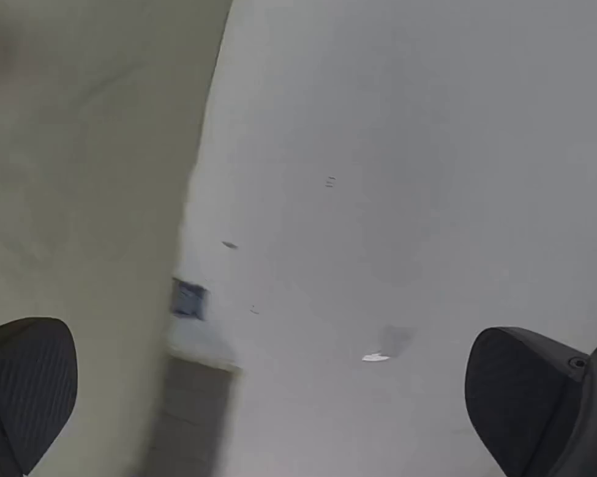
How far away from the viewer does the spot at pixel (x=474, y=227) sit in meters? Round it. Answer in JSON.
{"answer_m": 1.3}
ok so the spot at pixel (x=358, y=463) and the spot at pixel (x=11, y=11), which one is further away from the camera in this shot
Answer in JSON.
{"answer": "spot at pixel (x=358, y=463)"}
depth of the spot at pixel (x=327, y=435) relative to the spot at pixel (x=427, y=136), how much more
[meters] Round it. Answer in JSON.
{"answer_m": 0.7}
